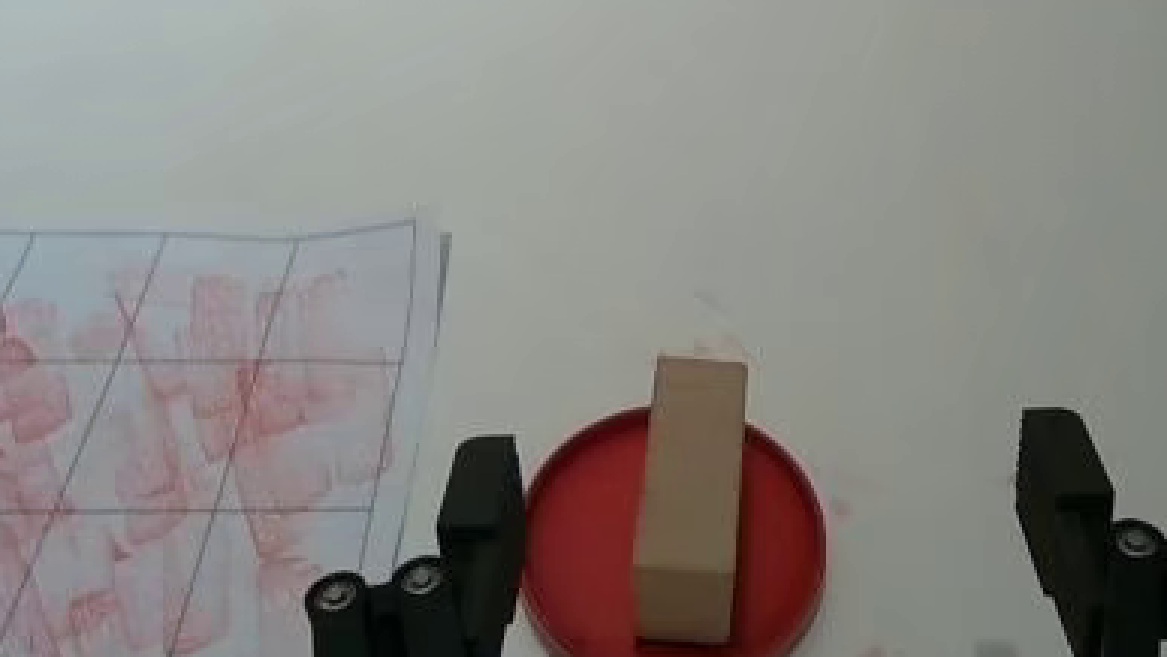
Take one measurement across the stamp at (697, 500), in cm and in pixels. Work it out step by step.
Actual span ≈ 1.8 cm
Edge pixels: (644, 496), (741, 504)
Apparent span = √((741 - 644)² + (504 - 496)²) = 97 px
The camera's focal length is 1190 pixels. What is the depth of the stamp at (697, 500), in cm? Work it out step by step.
Depth = focal length · actual span / apparent span = 1190 · 1.8 / 97 = 22.1 cm
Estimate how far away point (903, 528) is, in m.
0.257
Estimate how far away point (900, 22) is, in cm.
37.8
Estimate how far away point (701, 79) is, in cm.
35.6
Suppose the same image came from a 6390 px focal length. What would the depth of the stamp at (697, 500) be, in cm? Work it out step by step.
Depth = focal length · actual span / apparent span = 6390 · 1.8 / 97 = 118.6 cm
